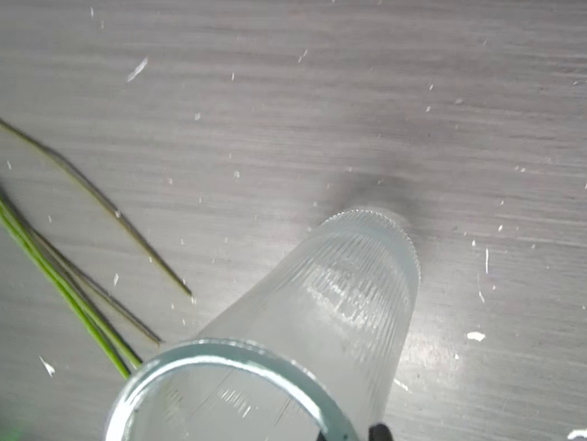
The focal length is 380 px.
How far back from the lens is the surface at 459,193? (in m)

I'd estimate 0.262 metres.

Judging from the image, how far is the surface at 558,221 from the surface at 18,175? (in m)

Around 0.470 metres, point to point.

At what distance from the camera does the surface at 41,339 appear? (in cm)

It's about 43.6 centimetres away.

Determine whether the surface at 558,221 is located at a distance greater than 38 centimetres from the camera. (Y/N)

N.

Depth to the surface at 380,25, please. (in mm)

Approximately 265 millimetres.

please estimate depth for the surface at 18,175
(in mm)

Approximately 409 millimetres.

